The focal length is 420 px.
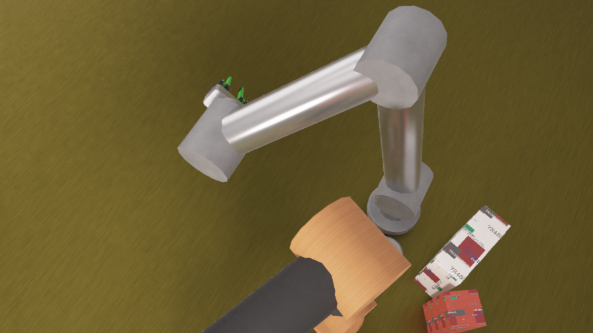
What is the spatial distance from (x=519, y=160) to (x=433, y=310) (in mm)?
529

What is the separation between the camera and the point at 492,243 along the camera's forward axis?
0.876 m

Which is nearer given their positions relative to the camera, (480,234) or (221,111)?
(221,111)

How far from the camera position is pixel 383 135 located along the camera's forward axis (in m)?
0.783

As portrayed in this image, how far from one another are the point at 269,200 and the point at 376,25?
2.353 feet

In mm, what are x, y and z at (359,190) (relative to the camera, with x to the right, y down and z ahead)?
(174, 67, 1177)

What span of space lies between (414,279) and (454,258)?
0.207 metres

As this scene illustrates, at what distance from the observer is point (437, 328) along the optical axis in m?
0.932

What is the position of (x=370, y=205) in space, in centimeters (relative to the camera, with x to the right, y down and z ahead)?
(19.5, 10.4, 111.9)

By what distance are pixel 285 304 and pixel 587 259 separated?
37.01 inches

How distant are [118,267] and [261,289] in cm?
74.1

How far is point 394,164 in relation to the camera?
2.775 feet

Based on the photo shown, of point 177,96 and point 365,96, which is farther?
point 177,96

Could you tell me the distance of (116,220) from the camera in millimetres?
1175

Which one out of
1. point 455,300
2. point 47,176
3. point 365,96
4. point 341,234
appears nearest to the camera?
point 341,234

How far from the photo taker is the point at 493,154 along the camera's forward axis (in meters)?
1.204

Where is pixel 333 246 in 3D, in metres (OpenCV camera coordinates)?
(0.044, 0.095, 0.502)

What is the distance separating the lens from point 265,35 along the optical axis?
1440 mm

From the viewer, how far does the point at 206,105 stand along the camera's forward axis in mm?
865

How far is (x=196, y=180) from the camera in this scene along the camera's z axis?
121.5 centimetres

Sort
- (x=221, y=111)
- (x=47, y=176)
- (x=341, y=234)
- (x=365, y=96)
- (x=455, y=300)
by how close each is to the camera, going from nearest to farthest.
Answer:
(x=341, y=234)
(x=365, y=96)
(x=221, y=111)
(x=455, y=300)
(x=47, y=176)

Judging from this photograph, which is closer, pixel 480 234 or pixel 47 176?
pixel 480 234

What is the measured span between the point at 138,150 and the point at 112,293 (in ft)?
1.364
